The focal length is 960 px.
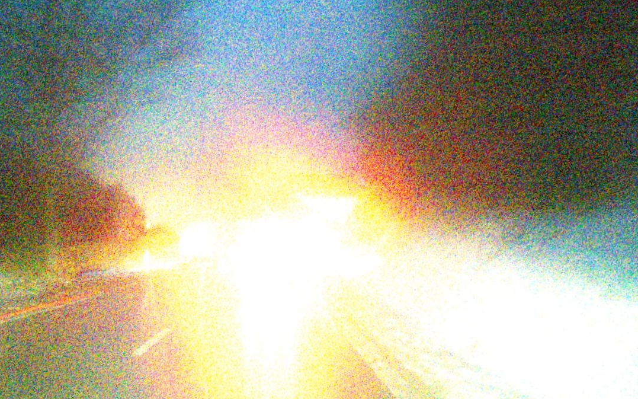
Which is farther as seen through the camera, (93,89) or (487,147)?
(487,147)

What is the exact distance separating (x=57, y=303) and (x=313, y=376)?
12.4 m

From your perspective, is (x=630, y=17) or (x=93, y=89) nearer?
(x=630, y=17)

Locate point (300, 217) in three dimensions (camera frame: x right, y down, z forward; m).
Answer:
(-1.44, 1.34, 74.17)

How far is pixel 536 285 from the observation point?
16.1 m

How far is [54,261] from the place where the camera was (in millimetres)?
30902

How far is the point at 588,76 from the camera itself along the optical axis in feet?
71.4

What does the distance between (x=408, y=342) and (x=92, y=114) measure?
24.0 m

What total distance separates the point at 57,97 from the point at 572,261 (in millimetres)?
17465

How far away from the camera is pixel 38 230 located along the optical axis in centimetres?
3131

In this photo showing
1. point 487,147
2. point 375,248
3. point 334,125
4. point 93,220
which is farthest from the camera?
point 93,220

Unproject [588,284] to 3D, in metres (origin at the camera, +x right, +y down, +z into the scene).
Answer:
(3.88, 1.18, 14.09)

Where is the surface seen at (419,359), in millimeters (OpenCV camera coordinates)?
(1228, 1866, 11756)

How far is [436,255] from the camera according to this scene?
3030cm

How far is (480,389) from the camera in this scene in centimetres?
934

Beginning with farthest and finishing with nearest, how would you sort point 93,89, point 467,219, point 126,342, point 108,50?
point 93,89
point 467,219
point 108,50
point 126,342

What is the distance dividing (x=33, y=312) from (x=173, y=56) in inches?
458

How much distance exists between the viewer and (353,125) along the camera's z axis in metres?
43.2

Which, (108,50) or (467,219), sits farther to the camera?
(467,219)

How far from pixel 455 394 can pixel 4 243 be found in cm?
2421

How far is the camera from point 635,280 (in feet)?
41.0

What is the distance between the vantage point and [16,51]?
85.8 feet

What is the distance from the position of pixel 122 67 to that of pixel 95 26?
51.3 inches
